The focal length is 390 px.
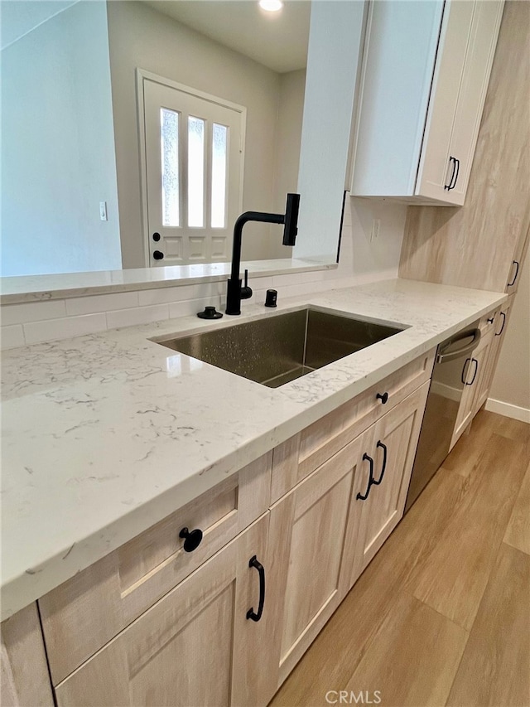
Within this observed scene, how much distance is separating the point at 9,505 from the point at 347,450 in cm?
76

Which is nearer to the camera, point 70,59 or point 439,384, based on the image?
point 439,384

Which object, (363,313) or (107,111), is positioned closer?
(363,313)

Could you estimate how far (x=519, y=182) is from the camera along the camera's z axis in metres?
2.06

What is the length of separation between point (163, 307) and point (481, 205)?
76.6 inches

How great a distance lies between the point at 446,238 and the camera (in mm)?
2350

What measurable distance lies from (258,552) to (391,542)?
1.10 metres

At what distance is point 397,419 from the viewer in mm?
1278

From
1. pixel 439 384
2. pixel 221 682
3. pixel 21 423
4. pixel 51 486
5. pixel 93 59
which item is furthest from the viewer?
pixel 93 59

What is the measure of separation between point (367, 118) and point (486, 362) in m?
1.59

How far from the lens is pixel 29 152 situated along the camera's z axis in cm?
338

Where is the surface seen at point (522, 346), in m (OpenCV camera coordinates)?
(1.73, -0.04, 2.62)

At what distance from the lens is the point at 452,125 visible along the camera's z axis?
179 centimetres

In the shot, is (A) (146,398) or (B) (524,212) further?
(B) (524,212)

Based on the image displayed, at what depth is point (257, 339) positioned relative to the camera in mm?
1393

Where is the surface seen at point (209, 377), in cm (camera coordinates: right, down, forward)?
(-12, 5, 83)

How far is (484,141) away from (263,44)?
81.6 inches

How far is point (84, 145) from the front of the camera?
113 inches

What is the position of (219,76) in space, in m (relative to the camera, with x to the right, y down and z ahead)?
(-0.38, -2.26, 3.18)

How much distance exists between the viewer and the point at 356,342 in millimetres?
1514

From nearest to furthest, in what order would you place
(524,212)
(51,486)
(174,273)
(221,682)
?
(51,486) → (221,682) → (174,273) → (524,212)

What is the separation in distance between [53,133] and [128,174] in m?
0.92

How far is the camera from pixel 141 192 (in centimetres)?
288
